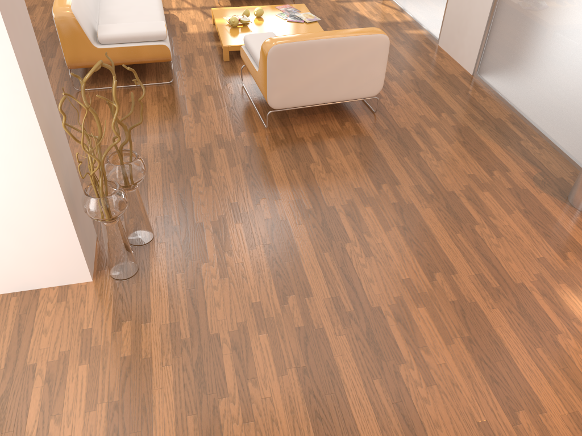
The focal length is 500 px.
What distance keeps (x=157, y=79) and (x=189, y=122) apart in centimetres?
80

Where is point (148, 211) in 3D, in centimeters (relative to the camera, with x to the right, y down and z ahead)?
(-85, -4, 301)

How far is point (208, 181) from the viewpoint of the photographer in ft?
10.7

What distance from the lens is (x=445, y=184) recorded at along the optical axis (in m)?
3.29

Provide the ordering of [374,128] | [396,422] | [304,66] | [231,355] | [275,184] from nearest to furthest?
[396,422] < [231,355] < [275,184] < [304,66] < [374,128]

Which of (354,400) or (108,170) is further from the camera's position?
(108,170)

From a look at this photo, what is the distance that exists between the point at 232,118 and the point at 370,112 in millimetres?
1088

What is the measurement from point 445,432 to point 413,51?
12.7 ft

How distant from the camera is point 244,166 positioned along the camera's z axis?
338 centimetres

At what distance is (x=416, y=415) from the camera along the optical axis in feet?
6.82

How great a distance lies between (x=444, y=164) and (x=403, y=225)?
749 mm

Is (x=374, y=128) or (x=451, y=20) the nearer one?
(x=374, y=128)

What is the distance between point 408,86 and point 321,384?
3.00m

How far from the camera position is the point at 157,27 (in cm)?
408

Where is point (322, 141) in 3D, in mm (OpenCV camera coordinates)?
(228, -553, 3644)

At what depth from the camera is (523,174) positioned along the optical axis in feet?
11.2

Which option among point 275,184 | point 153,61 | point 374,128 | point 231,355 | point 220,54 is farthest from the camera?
point 220,54

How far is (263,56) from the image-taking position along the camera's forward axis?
3.43 meters

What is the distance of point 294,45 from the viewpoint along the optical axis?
132 inches

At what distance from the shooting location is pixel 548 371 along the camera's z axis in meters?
2.25

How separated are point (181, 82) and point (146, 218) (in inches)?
77.1

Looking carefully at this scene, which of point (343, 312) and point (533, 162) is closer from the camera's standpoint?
point (343, 312)

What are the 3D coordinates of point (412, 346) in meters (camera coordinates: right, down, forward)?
(0.56, 0.60, 2.33)
